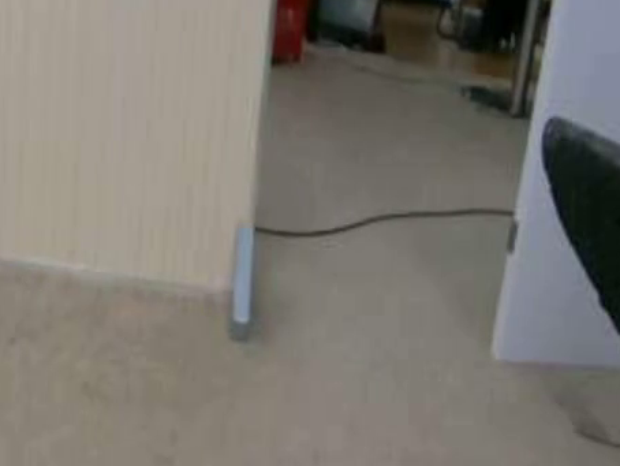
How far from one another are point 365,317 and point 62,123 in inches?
23.44

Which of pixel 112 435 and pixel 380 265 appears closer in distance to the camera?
pixel 112 435

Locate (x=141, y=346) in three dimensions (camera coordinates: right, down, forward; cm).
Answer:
(-26.2, 13.1, 101.5)

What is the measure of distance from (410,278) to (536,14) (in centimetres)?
236.0

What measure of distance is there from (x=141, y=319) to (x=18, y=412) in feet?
0.895

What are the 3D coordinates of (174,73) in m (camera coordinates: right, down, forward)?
(-0.232, -0.203, 1.100)

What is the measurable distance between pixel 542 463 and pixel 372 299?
39.9cm

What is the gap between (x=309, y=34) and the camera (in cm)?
364.2

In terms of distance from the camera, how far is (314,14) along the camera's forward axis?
11.874 ft

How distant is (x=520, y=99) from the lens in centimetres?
319.3

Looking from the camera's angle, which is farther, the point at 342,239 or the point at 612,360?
the point at 342,239

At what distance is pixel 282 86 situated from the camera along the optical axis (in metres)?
2.686

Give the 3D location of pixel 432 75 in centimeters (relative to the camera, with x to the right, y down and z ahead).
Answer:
(60.0, -60.0, 345.0)

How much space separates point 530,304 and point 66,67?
2.746 feet

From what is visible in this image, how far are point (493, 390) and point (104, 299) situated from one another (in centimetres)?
64.1

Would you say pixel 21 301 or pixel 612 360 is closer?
pixel 21 301

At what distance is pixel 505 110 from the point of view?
9.948 ft

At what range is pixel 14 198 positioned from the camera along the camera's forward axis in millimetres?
1112

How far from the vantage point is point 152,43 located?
42.61 inches

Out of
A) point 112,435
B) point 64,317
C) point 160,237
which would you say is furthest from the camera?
point 160,237

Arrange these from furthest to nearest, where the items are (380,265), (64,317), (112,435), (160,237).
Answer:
(380,265) > (160,237) > (64,317) > (112,435)

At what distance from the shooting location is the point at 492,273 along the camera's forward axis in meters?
1.525

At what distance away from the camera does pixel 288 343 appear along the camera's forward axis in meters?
1.116
